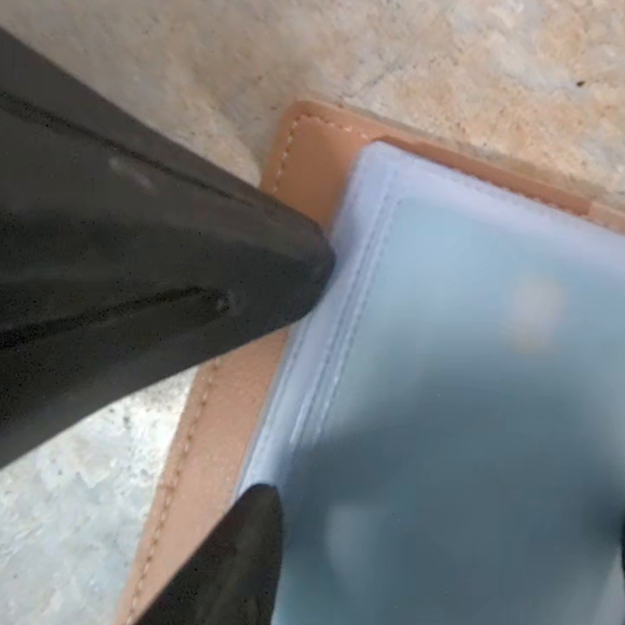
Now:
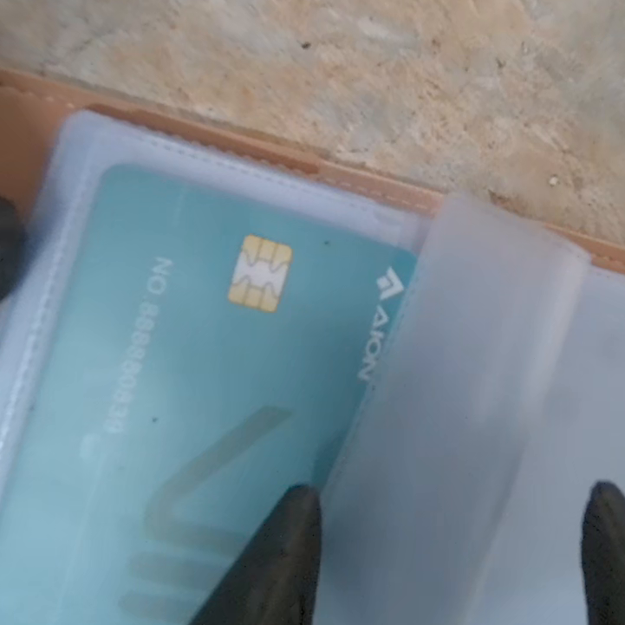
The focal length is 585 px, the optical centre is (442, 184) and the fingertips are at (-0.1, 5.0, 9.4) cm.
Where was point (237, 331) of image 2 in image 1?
[513, 370]
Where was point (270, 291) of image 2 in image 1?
[544, 333]
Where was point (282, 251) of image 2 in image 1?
[557, 295]
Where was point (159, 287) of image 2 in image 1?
[441, 318]
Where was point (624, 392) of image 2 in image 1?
out of view
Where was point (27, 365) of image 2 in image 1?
[319, 376]
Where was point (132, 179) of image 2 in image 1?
[423, 212]
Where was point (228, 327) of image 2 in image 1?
[504, 365]
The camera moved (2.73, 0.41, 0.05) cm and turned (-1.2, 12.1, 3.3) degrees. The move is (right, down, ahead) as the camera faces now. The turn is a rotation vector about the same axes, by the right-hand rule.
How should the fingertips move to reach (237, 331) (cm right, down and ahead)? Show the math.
Match in image 1: (513, 370)
Lens distortion: small
Without the rotation = (513, 370) rotated by (1.2, -12.1, -3.3) degrees = (399, 355)
Shift in x = 399 - 237 = 162 px
Pixels from centre = 399 - 442 = -43 px
Depth = (focal length * move right - pixels from centre * move ahead) / shift = (585 * 2.73 - (-43) * 0.05) / 162 = (1597.05 - (-2.15)) / 162 = 1599.2 / 162 = 9.9 cm
Right of the camera: about -3.4 cm
Down from the camera: about 2.3 cm
Offset = (right, down, depth) - fingertips = (-3.4, 2.3, 9.9) - (-0.1, 5.0, 9.4) = (-3.3, -2.7, 0.5) cm
Between the fingers? no
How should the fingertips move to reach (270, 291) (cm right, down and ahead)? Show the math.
Match in image 1: (544, 333)
Lens distortion: small
Without the rotation = (544, 333) rotated by (1.2, -12.1, -3.3) degrees = (427, 315)
Shift in x = 427 - 270 = 157 px
Pixels from centre = 427 - 442 = -15 px
Depth = (focal length * move right - pixels from centre * move ahead) / shift = (585 * 2.73 - (-15) * 0.05) / 157 = (1597.05 - (-0.75)) / 157 = 1597.8 / 157 = 10.2 cm
Right of the camera: about -3.0 cm
Down from the camera: about 1.7 cm
Offset = (right, down, depth) - fingertips = (-3.0, 1.7, 10.2) - (-0.1, 5.0, 9.4) = (-2.9, -3.3, 0.8) cm
Between the fingers? no
